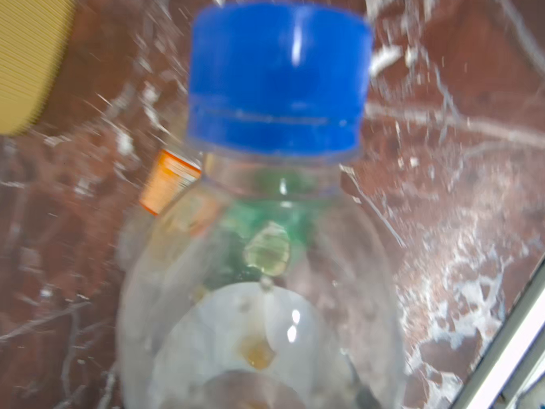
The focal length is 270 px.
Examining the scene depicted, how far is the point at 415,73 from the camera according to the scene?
209 millimetres

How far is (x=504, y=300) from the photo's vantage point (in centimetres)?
19.1

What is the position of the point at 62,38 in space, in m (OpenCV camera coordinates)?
(-0.235, -0.173, 0.283)

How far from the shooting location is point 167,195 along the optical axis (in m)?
0.181

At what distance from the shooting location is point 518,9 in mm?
197

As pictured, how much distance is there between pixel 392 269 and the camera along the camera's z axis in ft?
0.673

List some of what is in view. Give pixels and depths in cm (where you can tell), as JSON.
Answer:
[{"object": "orange-labelled bottle", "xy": [168, 183], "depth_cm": 18.1}, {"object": "blue-capped clear bottle", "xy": [257, 280]}]

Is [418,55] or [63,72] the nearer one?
[418,55]

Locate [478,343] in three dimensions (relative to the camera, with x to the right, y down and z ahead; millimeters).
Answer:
(137, 87, 192)

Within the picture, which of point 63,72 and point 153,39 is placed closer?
point 153,39

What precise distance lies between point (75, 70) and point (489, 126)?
38.4 cm

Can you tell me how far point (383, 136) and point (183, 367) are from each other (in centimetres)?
19.5

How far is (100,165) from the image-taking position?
0.265 meters

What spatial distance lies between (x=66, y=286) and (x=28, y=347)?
8.1cm

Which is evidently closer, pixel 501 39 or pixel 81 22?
pixel 501 39

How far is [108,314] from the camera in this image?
0.255 metres

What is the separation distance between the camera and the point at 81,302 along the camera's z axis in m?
0.262
